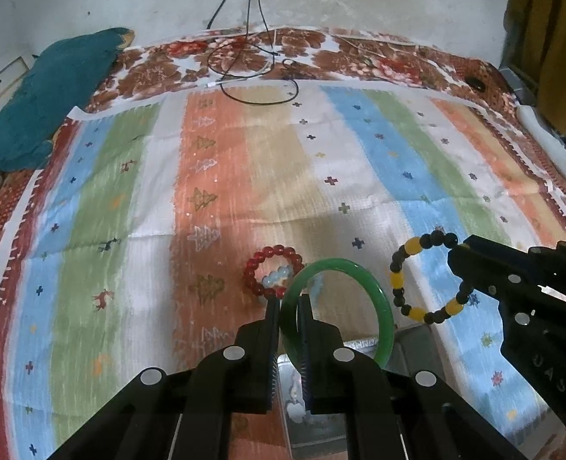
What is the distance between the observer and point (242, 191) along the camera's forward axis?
37.1cm

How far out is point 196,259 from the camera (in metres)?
0.30

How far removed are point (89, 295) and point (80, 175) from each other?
0.26m

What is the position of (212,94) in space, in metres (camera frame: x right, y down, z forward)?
(-0.161, -0.308, 0.535)

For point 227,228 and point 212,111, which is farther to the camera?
point 212,111

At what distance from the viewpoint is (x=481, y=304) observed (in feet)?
0.91

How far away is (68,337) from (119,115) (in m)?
0.51

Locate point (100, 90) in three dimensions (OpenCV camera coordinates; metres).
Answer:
(-0.537, -0.415, 0.564)

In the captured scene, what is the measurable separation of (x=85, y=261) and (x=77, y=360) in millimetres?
137

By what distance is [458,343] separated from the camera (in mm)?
245

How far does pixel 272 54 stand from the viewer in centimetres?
67.1

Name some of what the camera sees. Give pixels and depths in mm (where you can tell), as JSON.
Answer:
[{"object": "grey metal box", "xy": [317, 433], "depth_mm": 197}, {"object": "smooth glassy green bangle", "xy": [384, 313]}]

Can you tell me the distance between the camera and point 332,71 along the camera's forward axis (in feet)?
2.14

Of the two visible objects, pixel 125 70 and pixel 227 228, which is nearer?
pixel 227 228

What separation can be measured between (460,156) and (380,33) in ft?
2.18

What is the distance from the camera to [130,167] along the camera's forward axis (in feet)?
1.30

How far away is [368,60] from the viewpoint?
70.4 cm

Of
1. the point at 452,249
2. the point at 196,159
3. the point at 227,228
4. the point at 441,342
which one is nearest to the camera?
the point at 452,249
